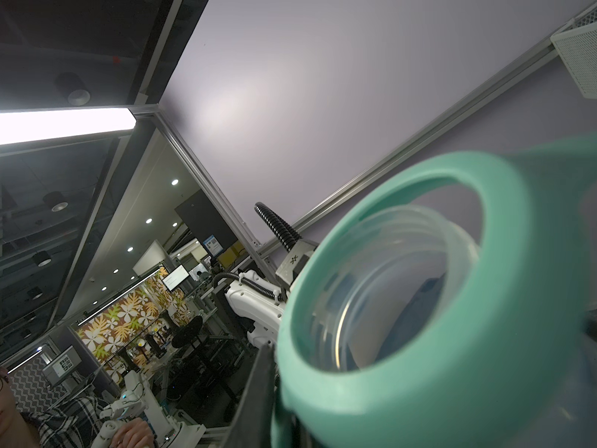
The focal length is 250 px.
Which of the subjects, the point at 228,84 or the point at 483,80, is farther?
the point at 228,84

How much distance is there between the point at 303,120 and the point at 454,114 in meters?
0.311

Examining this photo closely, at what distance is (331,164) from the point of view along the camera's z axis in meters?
0.634

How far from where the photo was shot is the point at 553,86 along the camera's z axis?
42.8 cm

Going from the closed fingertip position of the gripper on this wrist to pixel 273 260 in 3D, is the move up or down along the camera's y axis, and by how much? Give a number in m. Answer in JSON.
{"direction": "down", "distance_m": 0.062}

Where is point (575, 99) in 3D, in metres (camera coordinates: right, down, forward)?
(0.435, -0.184, 0.423)

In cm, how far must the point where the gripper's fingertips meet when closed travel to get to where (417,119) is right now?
55.8

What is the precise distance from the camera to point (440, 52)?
477mm

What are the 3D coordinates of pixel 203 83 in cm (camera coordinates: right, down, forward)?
(-27.2, -37.4, 68.9)

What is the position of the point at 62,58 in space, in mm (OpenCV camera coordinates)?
(-1750, -1141, 1705)

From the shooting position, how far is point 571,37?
1.181 feet

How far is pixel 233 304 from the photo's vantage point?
0.436 m

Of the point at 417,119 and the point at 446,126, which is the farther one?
the point at 417,119

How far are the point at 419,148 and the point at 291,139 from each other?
0.297m

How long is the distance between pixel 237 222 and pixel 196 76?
0.418 metres

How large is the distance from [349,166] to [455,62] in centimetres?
26.2

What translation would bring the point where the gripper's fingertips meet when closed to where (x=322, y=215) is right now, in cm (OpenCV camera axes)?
(6.9, -7.1, 57.6)

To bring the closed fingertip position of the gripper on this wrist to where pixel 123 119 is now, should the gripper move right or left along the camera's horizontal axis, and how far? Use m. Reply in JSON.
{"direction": "left", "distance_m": 0.498}

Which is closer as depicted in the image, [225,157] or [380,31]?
[380,31]

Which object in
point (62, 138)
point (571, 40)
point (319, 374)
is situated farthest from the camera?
point (62, 138)

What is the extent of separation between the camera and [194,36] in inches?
25.58

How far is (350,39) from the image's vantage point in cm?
52.2

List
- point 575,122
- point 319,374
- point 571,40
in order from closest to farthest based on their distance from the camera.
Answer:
point 319,374
point 571,40
point 575,122

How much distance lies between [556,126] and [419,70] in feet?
0.779

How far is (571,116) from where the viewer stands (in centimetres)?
43.0

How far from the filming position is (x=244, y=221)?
2.661ft

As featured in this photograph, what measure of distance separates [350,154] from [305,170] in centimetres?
12.3
